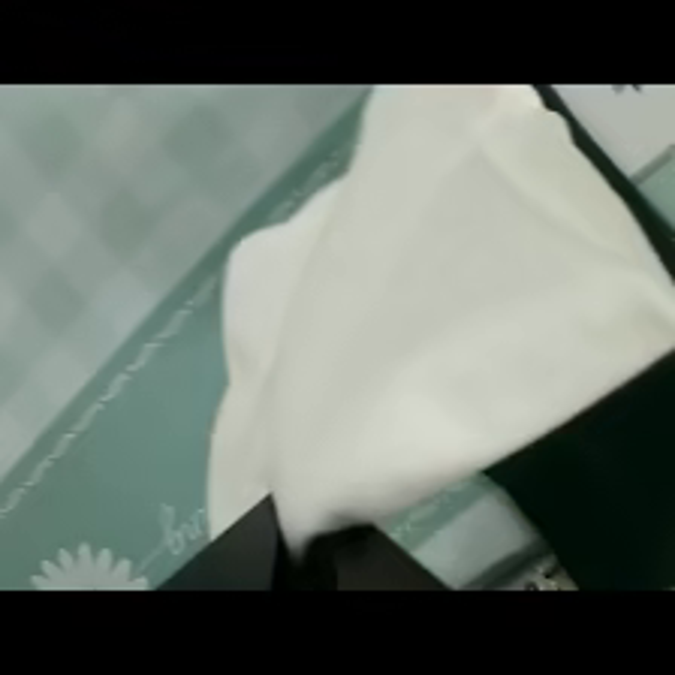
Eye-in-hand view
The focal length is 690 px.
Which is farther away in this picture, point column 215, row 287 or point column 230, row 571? Point column 215, row 287 is farther.
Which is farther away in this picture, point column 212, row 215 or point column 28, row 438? Point column 28, row 438 is farther.
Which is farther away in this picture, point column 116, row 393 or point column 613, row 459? Point column 116, row 393 is farther.
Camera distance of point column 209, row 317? I'd say 20.2 in.
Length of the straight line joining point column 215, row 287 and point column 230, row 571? Close to 15.1 in.
